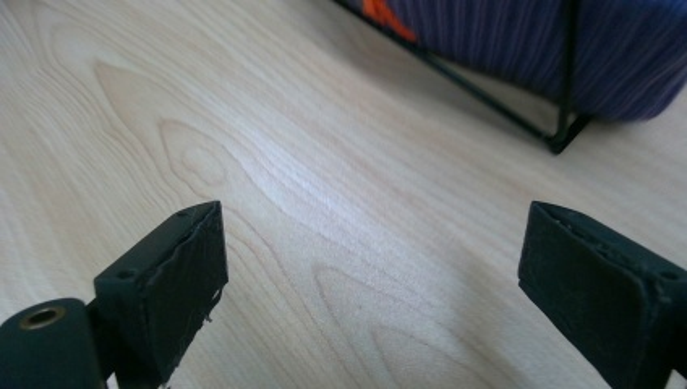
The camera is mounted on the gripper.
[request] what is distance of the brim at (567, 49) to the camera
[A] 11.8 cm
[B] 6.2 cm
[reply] A
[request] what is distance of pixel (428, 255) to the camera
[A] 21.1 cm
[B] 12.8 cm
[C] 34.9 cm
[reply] B
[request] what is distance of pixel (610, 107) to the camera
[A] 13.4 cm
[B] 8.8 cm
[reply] A
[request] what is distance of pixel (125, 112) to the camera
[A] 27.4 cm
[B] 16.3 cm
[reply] B
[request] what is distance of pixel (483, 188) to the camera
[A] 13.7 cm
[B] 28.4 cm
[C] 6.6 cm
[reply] A
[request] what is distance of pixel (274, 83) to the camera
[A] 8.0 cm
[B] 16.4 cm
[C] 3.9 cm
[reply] B
